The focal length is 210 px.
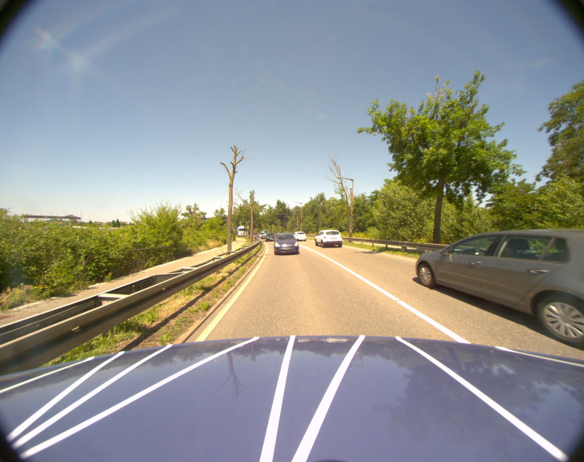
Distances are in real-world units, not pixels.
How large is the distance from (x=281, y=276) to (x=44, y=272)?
635 centimetres

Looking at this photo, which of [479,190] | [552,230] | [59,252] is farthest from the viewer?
[552,230]

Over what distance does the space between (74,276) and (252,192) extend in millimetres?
38808

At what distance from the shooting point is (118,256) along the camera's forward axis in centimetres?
610

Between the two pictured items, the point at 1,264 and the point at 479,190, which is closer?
the point at 1,264

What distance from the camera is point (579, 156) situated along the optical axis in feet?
45.9

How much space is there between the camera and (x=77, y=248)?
16.5ft

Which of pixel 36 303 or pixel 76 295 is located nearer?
pixel 36 303

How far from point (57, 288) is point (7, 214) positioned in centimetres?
318

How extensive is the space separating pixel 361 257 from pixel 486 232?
1035cm

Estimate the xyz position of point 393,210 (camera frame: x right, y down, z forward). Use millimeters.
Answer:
(11883, -2737, 24305)

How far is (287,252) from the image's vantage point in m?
13.1

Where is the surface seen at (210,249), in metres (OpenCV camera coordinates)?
(-6.58, 1.28, 16.34)

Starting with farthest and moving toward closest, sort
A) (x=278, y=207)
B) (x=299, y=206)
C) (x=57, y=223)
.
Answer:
1. (x=299, y=206)
2. (x=278, y=207)
3. (x=57, y=223)

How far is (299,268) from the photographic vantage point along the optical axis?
9.17 metres

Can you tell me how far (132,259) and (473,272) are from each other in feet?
36.4

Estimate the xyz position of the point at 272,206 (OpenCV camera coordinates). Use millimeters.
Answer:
(-6690, -8686, 67974)

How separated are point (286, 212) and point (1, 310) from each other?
52.2 m

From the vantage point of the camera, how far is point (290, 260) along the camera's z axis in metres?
11.9

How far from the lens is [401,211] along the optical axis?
22474 mm

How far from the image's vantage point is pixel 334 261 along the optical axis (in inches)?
426

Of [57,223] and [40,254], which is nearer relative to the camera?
[40,254]

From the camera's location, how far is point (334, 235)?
17.4 m
